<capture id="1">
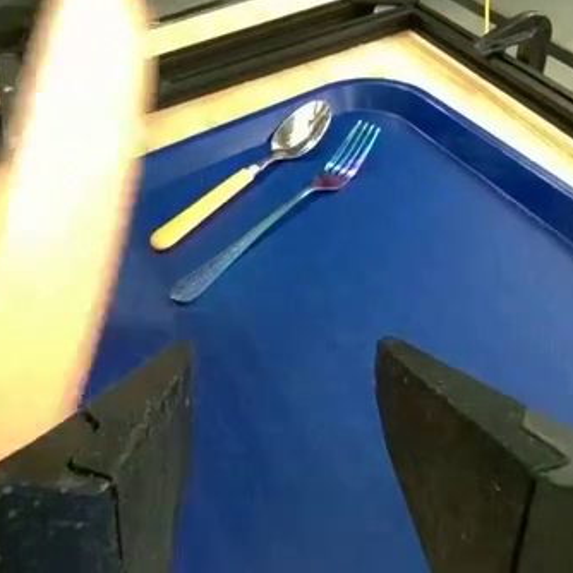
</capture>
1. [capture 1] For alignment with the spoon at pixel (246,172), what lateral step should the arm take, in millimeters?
Left: 6 millimeters
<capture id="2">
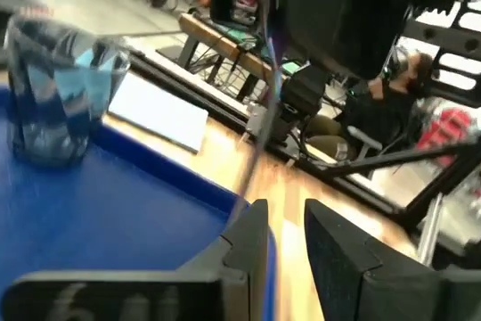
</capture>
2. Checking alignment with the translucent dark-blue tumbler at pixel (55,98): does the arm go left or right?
Left
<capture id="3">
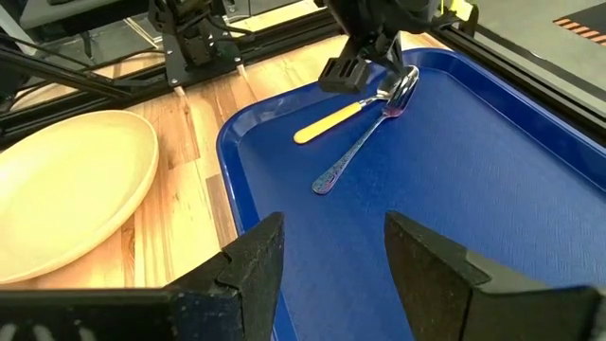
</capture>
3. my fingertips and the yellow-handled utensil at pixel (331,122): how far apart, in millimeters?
297 millimeters
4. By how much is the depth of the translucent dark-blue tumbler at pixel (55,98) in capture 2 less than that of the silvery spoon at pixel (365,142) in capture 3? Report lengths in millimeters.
128 millimeters
